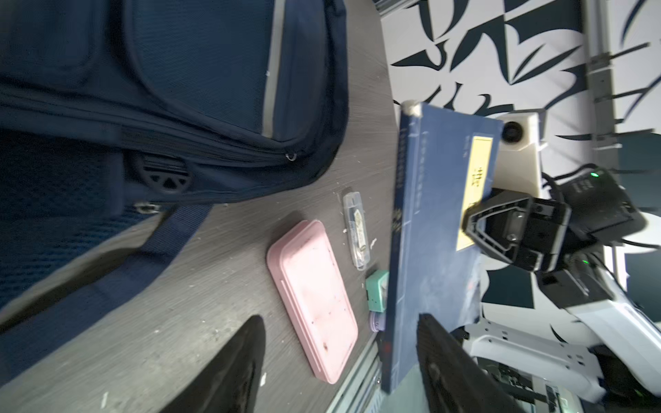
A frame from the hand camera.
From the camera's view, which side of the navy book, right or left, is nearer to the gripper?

left

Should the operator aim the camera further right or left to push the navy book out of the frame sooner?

left

